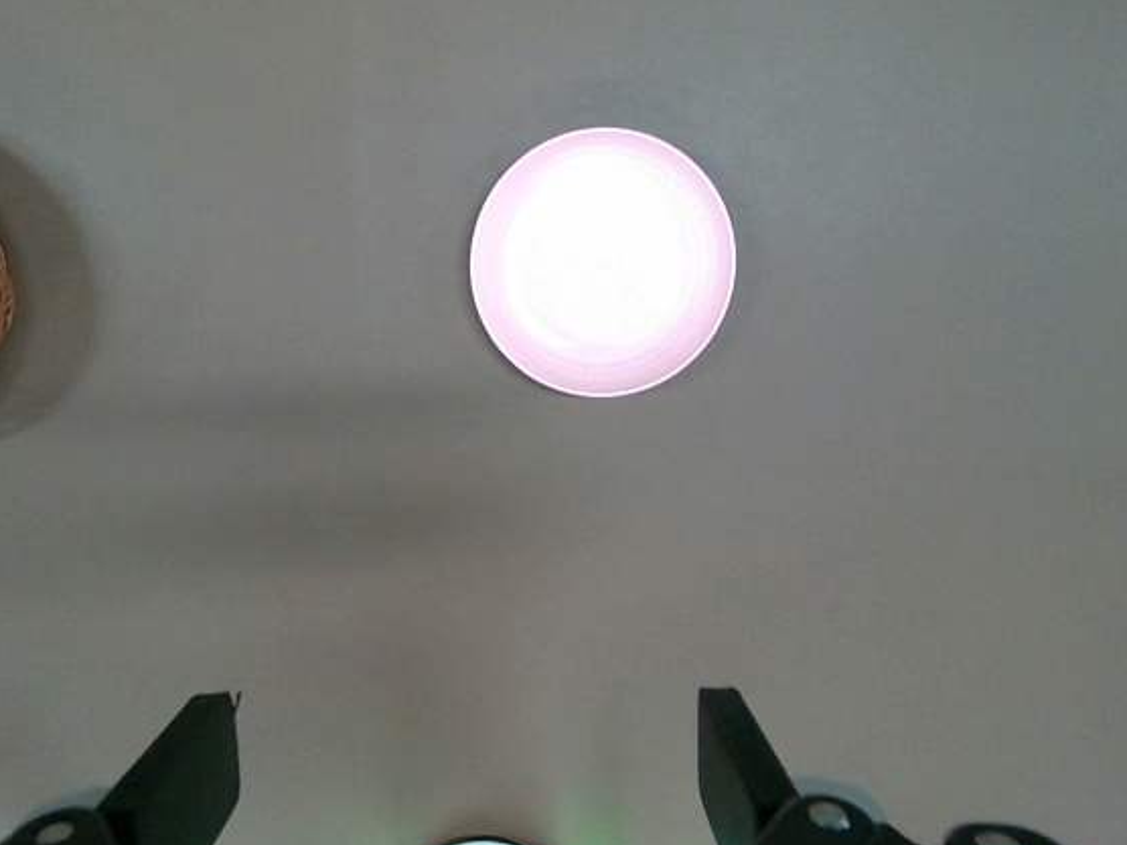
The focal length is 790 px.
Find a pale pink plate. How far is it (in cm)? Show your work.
Location: (605, 260)
Endpoints: (602, 128), (602, 398)
Size in pixels = 398 - 128 = 270 px
Real size: about 19.8 cm
Depth = focal length * real size / size in pixels = 790 * 19.8 / 270 = 57.9 cm
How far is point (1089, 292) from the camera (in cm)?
60.5
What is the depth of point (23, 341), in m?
0.62
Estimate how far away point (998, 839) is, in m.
0.10
